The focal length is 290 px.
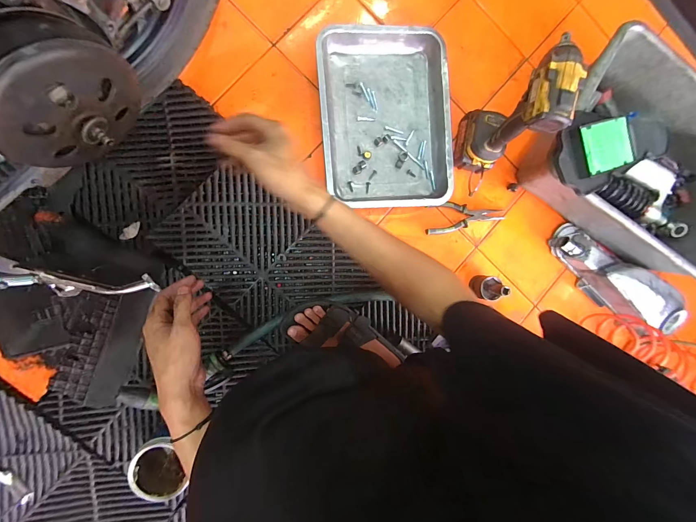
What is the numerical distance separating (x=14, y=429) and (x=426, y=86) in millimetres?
1016

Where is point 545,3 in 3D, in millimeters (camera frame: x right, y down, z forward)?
(438, -571, 650)

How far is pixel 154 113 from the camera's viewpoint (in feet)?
1.813

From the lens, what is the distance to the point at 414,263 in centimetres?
36.5

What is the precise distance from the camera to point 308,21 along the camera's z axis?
57.5 centimetres

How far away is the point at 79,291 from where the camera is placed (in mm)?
539

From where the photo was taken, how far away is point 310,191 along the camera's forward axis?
13.61 inches

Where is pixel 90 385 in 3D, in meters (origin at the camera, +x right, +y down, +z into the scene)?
(-0.473, 0.228, 0.536)

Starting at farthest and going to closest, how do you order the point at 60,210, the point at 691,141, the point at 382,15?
the point at 691,141 > the point at 382,15 > the point at 60,210

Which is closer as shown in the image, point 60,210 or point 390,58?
point 60,210

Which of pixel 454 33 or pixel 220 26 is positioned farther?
pixel 454 33

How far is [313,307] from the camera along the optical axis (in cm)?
57.1

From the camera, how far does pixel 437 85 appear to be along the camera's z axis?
0.598 meters

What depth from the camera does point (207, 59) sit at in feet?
1.866

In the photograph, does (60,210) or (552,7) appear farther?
(552,7)

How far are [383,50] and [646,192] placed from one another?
0.640m

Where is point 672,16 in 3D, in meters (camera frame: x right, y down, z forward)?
(0.807, -0.609, 0.730)

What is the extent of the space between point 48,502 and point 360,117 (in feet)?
3.070

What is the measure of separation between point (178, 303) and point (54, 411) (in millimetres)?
414

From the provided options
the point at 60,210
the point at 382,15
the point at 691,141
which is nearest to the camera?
the point at 60,210

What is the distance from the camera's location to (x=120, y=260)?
0.540 meters

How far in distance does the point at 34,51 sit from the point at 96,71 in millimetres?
41

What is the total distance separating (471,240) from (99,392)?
79.7 cm
